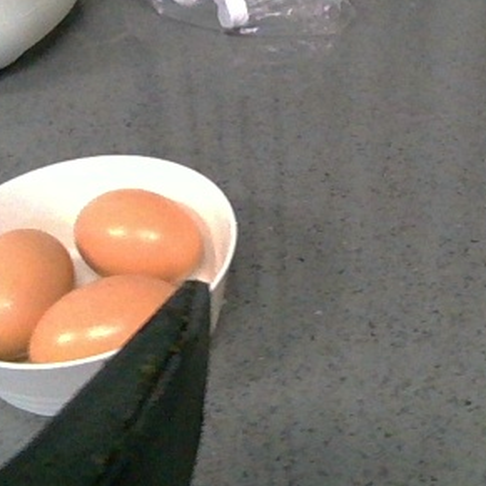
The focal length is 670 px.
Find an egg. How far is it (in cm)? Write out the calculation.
Position in the image: (132, 232)
Endpoints: (74, 227), (202, 239)
Size in pixels = sqrt((202 - 74)**2 + (239 - 227)**2) = 129 px
Real size ~ 5.5 cm
Depth = focal length * real size / size in pixels = 670 * 5.5 / 129 = 28.6 cm
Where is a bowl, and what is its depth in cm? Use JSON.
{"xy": [42, 199], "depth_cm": 29.2}
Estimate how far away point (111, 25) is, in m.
0.558
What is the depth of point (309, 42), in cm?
52.3
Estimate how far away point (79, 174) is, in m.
0.298
